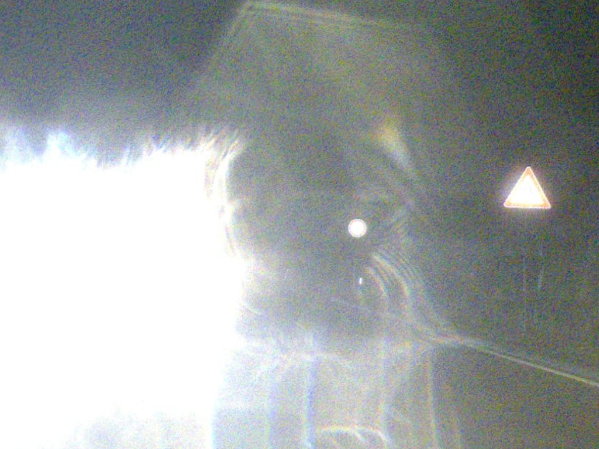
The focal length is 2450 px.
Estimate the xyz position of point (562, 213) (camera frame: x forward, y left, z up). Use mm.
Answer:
(43659, -4715, 206)

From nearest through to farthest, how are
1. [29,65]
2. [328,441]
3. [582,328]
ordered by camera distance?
[328,441] → [29,65] → [582,328]

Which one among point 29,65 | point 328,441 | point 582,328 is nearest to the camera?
point 328,441

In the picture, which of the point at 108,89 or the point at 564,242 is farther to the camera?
the point at 564,242

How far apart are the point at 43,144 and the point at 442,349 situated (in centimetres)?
1931

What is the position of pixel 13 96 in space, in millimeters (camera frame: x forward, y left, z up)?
(25410, 2955, 1311)

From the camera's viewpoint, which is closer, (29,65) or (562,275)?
(29,65)

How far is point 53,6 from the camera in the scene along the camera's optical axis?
999 inches

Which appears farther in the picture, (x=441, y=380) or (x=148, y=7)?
(x=441, y=380)

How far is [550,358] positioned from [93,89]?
13373 mm

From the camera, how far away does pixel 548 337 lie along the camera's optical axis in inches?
1613

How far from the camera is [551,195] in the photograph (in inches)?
1718

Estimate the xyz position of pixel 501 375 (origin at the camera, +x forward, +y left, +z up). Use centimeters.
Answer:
(4366, -362, -268)

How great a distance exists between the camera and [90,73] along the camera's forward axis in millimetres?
25459

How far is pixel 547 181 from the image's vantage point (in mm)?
43611

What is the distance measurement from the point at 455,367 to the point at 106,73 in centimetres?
1921

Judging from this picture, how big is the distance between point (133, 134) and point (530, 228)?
19203mm

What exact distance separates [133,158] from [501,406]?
19332 millimetres

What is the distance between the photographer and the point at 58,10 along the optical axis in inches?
997

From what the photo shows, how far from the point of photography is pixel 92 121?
83.5 feet

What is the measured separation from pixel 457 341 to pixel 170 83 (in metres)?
19.3

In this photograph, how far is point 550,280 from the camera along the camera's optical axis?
4363 centimetres

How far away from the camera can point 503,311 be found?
143 ft
